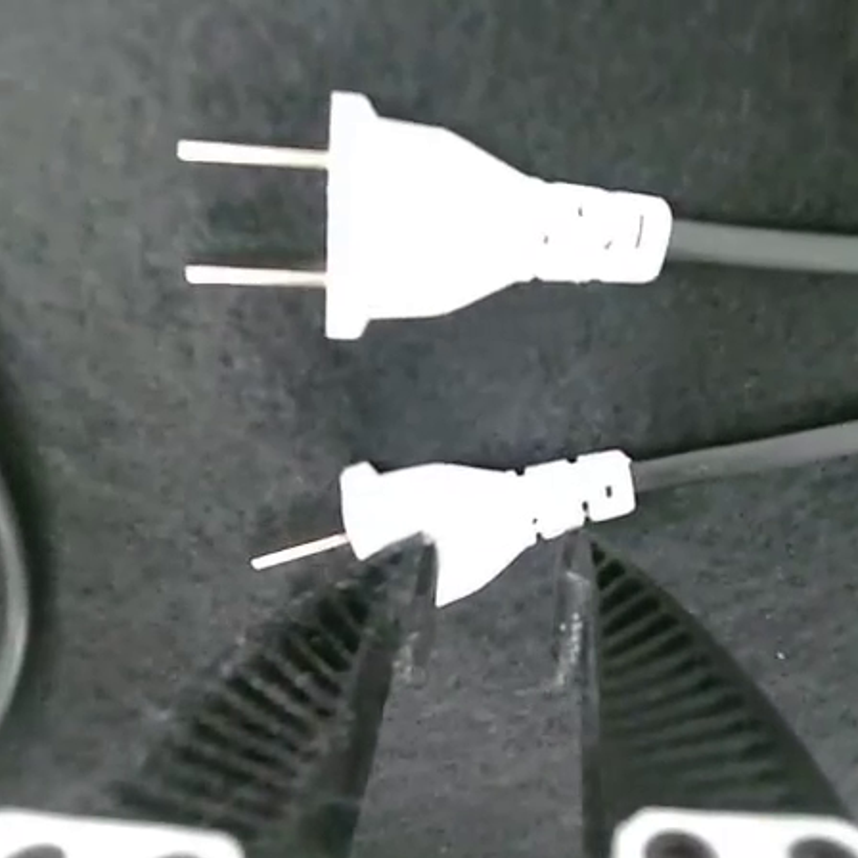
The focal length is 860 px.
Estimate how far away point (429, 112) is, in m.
0.090
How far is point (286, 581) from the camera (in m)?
0.122
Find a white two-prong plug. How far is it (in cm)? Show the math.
Location: (433, 225)
Edges: (381, 318), (446, 130)
Size in the image = √((446 - 381)² + (318 - 130)²) = 199 px
Real size ≈ 2.1 cm
Distance = focal length × real size / size in the image = 860 × 2.1 / 199 = 9.1 cm
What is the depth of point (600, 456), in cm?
11.7
